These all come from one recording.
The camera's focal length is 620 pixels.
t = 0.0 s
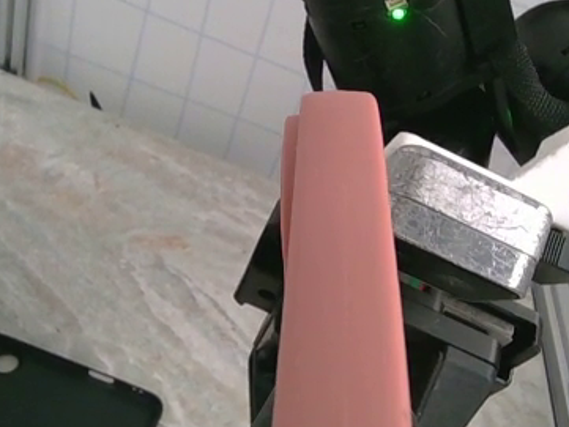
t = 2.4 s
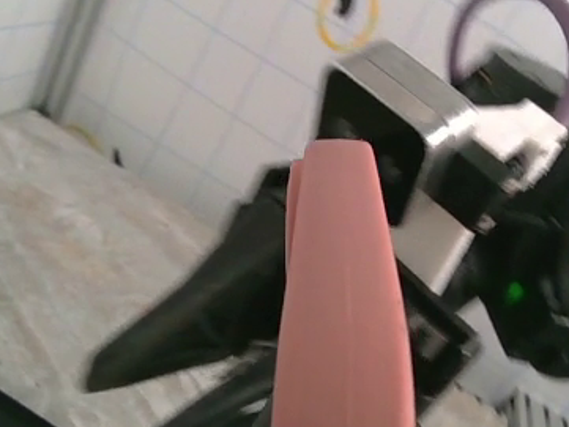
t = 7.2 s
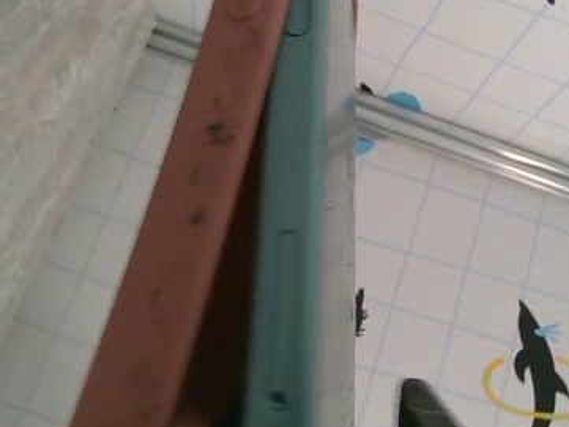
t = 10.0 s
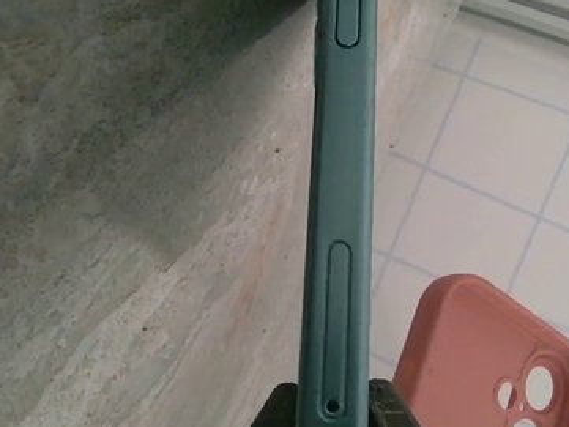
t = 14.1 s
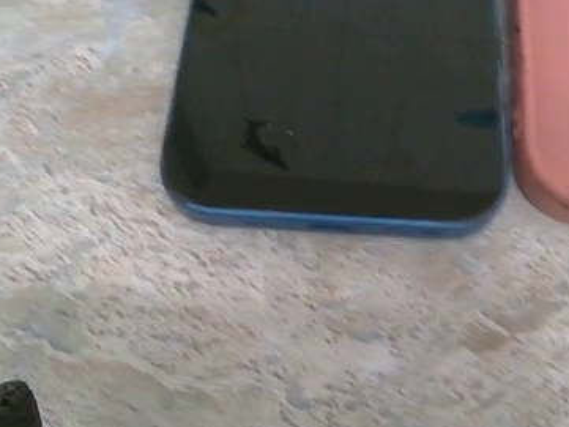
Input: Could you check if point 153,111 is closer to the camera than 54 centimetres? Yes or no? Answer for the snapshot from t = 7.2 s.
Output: no
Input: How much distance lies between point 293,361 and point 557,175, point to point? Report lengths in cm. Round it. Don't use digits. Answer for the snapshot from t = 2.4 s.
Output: twenty-two centimetres
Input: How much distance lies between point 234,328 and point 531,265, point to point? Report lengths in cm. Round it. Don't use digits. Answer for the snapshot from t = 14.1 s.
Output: six centimetres
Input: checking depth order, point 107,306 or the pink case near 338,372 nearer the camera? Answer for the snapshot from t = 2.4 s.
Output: the pink case near 338,372
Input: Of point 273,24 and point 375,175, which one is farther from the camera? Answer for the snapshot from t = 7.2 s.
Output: point 375,175
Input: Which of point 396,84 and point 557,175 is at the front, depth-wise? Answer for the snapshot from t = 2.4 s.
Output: point 396,84
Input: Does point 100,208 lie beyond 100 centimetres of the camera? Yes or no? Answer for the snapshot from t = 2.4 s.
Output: no
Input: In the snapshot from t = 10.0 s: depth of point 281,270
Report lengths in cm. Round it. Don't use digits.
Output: twenty-five centimetres
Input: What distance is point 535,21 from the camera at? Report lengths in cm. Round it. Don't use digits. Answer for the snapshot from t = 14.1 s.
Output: fourteen centimetres
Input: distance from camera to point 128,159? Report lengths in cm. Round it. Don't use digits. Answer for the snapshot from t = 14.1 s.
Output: fourteen centimetres
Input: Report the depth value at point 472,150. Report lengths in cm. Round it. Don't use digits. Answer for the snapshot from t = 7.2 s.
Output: seventy-five centimetres
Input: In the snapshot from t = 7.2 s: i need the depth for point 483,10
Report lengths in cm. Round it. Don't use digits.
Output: fifty-six centimetres
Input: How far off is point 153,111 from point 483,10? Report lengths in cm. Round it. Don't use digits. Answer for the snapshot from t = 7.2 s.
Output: forty centimetres
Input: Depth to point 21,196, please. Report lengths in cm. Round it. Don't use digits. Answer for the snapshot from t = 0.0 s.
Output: sixty centimetres
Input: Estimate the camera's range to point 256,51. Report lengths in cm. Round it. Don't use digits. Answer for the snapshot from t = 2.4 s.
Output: seventy-five centimetres
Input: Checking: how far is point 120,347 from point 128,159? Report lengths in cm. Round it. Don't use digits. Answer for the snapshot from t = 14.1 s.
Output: four centimetres
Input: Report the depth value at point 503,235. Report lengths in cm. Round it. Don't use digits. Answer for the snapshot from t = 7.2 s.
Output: seventy-five centimetres
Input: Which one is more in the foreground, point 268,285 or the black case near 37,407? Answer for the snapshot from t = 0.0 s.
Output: point 268,285
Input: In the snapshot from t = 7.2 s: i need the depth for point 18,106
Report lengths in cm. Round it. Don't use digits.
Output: forty-six centimetres
